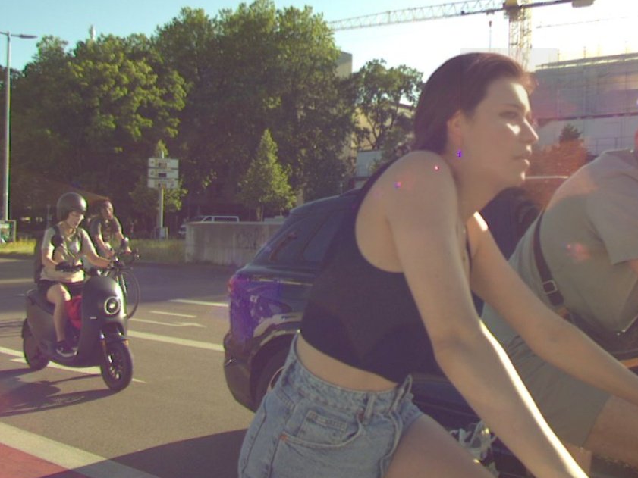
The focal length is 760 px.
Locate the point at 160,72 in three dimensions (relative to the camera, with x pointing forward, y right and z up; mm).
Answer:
(72512, -15302, 15728)

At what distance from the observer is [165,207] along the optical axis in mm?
47728

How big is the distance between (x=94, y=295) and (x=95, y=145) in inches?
2379

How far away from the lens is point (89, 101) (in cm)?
6495

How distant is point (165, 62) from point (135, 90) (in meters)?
7.10

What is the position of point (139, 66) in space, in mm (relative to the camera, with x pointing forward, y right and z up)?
(65807, -15690, 14801)

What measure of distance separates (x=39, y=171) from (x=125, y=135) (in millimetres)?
7743

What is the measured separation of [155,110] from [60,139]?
842 centimetres

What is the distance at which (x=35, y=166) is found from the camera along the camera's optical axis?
61.6m

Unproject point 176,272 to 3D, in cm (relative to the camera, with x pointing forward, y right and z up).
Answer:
(1865, -350, -78)

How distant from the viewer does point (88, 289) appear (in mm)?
6554

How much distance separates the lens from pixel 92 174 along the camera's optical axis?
69927mm

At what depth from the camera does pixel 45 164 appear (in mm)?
60865

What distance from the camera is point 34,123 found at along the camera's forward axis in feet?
208

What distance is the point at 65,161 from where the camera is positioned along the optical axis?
61.7 m

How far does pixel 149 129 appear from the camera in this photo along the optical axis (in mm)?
63725

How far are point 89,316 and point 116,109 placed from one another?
63375 mm
